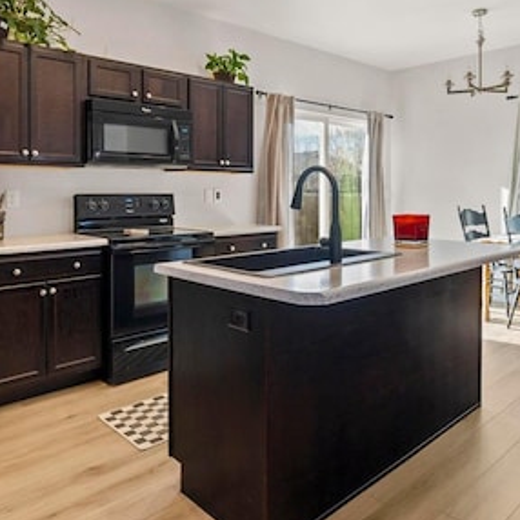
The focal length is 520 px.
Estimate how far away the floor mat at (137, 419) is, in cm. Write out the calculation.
Opposite edges: (99, 418), (167, 397)
Actual span ≈ 37.1 cm
Span in pixels = sqrt((167 - 99)^2 + (418 - 397)^2) = 71 px
Distance from the camera = focal length * actual span / span in pixels = 520 * 37.1 / 71 = 271.7 cm
